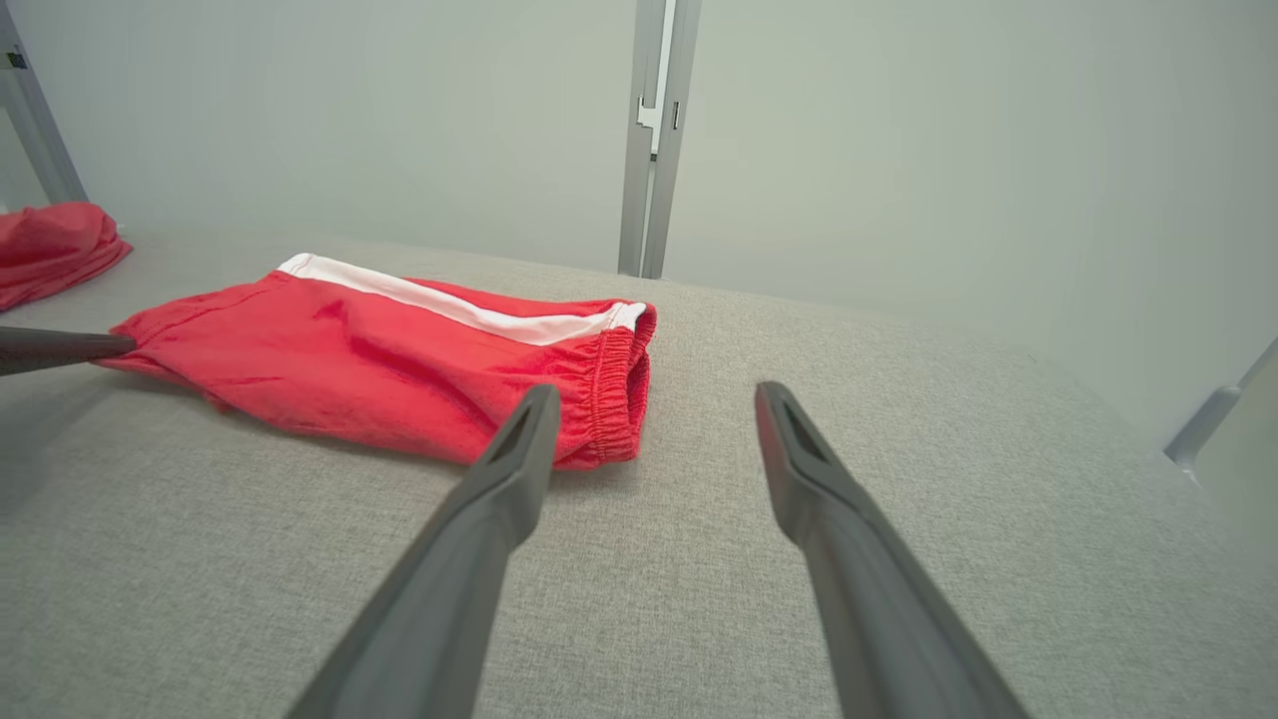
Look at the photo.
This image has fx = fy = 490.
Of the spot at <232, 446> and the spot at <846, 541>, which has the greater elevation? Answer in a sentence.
It's the spot at <846, 541>.
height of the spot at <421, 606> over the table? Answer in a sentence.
It's 14 cm up.
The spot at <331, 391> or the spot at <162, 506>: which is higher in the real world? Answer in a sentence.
It's the spot at <331, 391>.
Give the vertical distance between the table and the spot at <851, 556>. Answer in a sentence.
It's 15 cm up.
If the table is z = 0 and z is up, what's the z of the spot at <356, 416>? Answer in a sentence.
It's 2 cm up.
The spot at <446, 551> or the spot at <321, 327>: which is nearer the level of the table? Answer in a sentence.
The spot at <321, 327> is lower.
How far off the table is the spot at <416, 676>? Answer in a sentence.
Its height is 14 cm.
